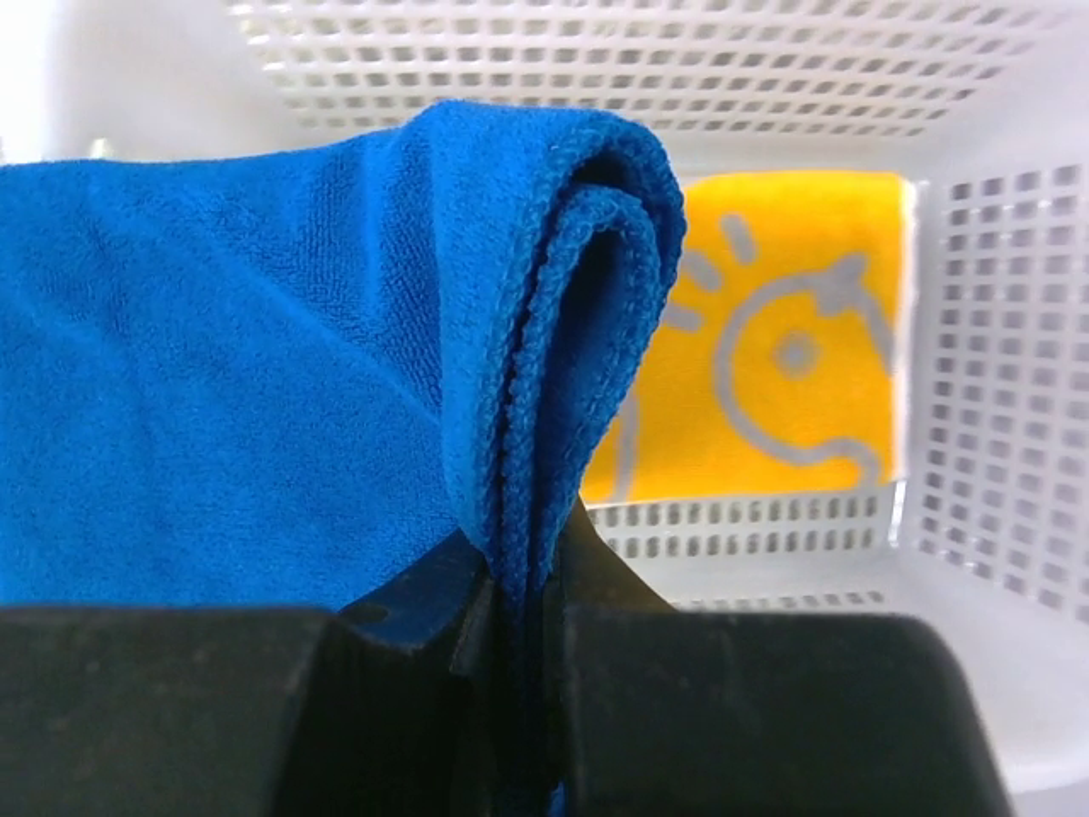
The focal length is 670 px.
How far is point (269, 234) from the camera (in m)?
0.153
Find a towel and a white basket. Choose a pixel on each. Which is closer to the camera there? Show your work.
Towel: pixel (769, 390), depth ≈ 28.4 cm
White basket: pixel (962, 97), depth ≈ 24.2 cm
Depths: 24.2 < 28.4
Answer: white basket
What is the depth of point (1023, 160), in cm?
24.5
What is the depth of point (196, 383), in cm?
16.2
